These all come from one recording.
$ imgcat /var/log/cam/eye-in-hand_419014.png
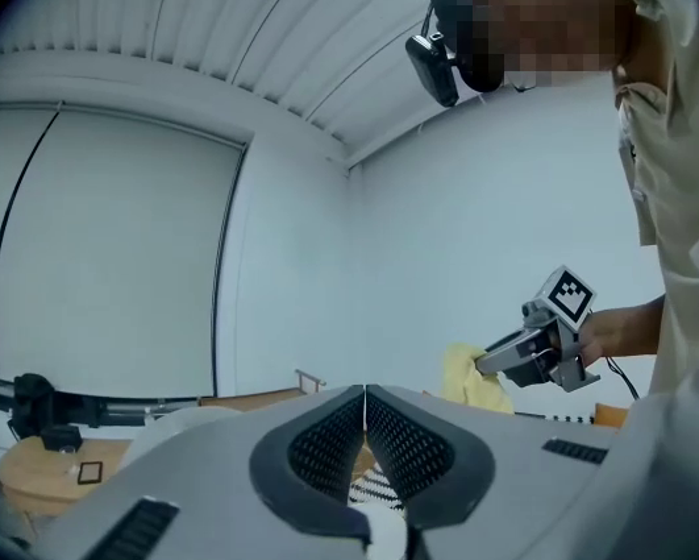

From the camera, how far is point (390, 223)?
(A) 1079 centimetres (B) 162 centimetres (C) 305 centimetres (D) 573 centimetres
B
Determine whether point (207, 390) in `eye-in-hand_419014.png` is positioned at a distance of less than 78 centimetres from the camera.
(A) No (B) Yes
A
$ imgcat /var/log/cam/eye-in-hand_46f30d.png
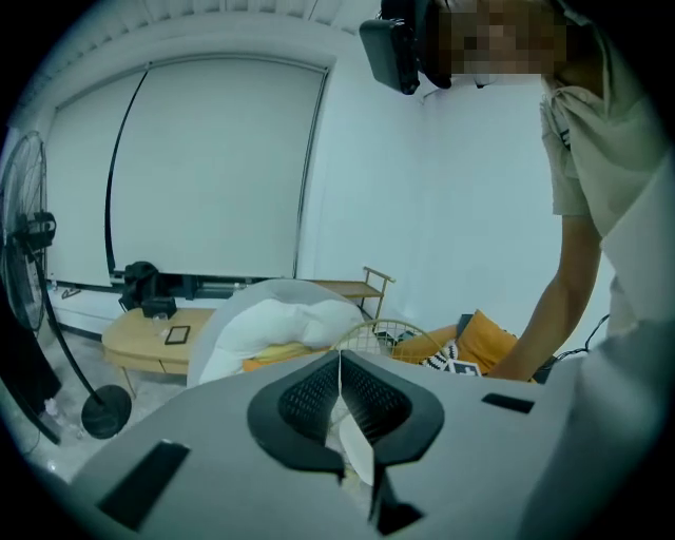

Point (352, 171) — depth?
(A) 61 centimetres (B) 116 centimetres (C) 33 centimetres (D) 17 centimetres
B
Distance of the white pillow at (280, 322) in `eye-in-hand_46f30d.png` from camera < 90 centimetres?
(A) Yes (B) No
A
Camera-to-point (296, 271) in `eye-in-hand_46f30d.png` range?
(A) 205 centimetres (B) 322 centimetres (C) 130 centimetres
C
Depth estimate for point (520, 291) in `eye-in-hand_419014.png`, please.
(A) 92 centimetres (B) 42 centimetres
A
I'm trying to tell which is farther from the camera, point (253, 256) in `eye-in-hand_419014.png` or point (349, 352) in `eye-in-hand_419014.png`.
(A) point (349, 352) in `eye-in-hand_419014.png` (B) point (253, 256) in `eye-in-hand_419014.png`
A
